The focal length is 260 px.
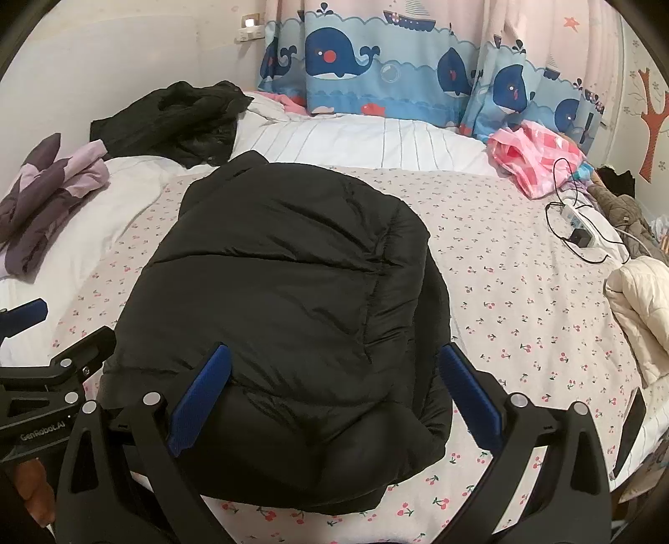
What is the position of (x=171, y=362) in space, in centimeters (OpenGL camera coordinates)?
(-9.6, -5.4, -12.5)

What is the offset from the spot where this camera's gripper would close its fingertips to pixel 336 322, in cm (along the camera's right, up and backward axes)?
(0.1, 0.3, -4.1)

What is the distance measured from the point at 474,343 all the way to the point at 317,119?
35.57 inches

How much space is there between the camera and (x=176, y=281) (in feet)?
0.566

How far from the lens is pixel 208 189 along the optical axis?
0.282m

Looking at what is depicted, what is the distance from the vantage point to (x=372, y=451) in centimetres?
12.0

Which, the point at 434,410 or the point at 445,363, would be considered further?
the point at 434,410

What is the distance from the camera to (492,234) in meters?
0.444

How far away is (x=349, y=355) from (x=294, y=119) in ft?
3.133

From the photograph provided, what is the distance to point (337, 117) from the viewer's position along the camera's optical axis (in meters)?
0.877

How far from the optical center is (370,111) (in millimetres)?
880

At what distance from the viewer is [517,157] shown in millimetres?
607

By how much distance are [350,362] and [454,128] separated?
3.698 ft

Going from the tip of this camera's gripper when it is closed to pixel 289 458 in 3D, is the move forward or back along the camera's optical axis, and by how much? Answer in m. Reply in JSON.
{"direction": "back", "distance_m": 0.022}

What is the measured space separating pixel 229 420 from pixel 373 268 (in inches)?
5.98

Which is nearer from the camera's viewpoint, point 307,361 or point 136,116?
point 307,361

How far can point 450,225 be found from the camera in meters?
0.464

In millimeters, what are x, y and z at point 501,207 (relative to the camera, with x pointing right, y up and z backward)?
(420, 161, -527)

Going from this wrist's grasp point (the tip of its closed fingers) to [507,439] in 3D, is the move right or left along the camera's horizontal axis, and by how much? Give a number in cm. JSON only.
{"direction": "right", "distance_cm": 4.7}

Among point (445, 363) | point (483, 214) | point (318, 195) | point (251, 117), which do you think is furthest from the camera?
point (251, 117)

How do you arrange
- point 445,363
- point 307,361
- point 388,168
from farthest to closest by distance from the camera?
1. point 388,168
2. point 307,361
3. point 445,363

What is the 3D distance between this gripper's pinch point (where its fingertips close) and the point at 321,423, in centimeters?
5.2

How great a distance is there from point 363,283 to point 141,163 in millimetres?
682

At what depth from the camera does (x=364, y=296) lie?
0.629ft

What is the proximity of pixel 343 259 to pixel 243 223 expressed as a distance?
0.089 metres

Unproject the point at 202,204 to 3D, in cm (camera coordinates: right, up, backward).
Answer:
(-13.8, 7.2, -24.2)
